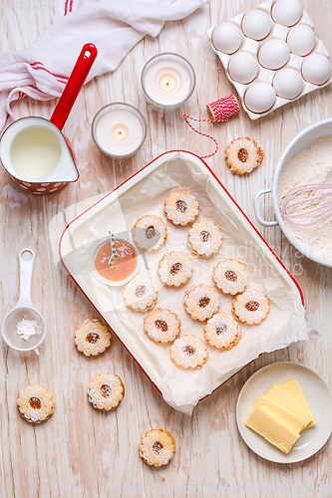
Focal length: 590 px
Would the parchment paper at <171, 299> go between two walls 40 cm apart?
Answer:
yes
Measured side to side, is the glass candle holder at <167, 81> larger than 10 cm?
Answer:
no
need width of the small glass bowl of jam at <117, 264>
(Unit: cm) Use a full sentence.
Answer:
Width-wise, the small glass bowl of jam at <117, 264> comes in at 6.8 cm.
Looking at the picture, what's the actual width of the white enamel baking tray at <135, 186> in cm? Use a full sentence.
Answer:
The white enamel baking tray at <135, 186> measures 22.4 cm across.
